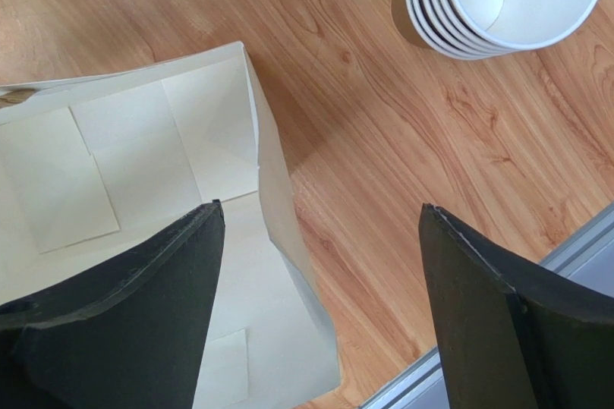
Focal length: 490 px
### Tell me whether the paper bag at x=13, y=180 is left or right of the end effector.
Left, that's it.

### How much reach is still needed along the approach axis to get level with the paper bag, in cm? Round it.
Something like 15 centimetres.

